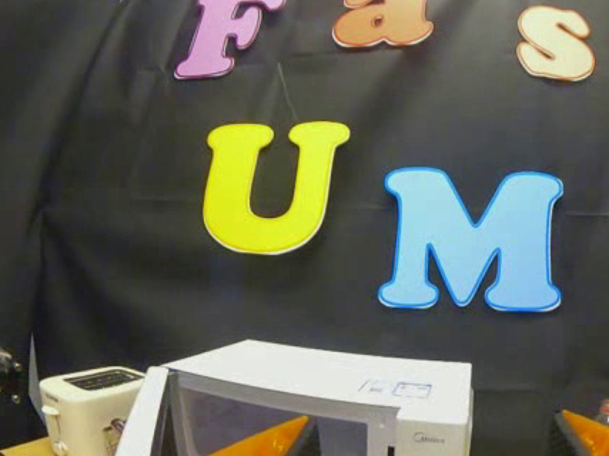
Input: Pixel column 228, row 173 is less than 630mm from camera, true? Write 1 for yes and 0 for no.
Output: 0
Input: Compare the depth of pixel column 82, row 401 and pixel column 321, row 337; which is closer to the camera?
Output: pixel column 82, row 401
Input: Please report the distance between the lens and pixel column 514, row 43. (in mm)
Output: 878mm
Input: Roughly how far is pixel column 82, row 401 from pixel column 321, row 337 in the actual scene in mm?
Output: 480mm
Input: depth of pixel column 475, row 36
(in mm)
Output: 907mm
